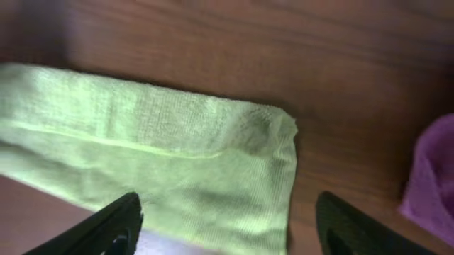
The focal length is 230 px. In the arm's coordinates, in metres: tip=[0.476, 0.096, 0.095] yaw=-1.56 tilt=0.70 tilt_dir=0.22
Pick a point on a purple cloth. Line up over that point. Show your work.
Purple cloth: pixel (428, 202)
Going straight down, the gripper lands at: (244, 199)
Gap right in the image ≈ 0.121 m
Gap up in the image ≈ 0.001 m
Image right, in the arm's axes = (cos(yaw), sin(yaw)) = (cos(-1.56), sin(-1.56)) = (0.011, -1.000)
Image up, in the arm's axes = (-sin(yaw), cos(yaw)) = (1.000, 0.011)
Move = gap right × image right + gap up × image up = 0.121 × (0.011, -1.000) + 0.001 × (1.000, 0.011) = (0.002, -0.121) m
New position = tip + move = (0.476, 0.096) + (0.002, -0.121) = (0.478, -0.025) m
Length of the move = √(0.002² + (-0.121)²) = 0.121 m
Lined up before moving (within 0.02 m)? 0.121 ≥ 0.02, so no
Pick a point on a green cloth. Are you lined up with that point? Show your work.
Green cloth: pixel (106, 137)
Going straight down, the gripper lands at: (244, 199)
Gap right in the image ≈ -0.121 m
Gap up in the image ≈ 0.050 m
Image right, in the arm's axes = (cos(yaw), sin(yaw)) = (cos(-1.56), sin(-1.56)) = (0.011, -1.000)
Image up, in the arm's axes = (-sin(yaw), cos(yaw)) = (1.000, 0.011)
Move = gap right × image right + gap up × image up = -0.121 × (0.011, -1.000) + 0.050 × (1.000, 0.011) = (0.049, 0.122) m
New position = tip + move = (0.476, 0.096) + (0.049, 0.122) = (0.525, 0.218) m
Length of the move = √(0.049² + 0.122²) = 0.131 m
Lined up (within 0.02 m)? 0.131 ≥ 0.02, so no
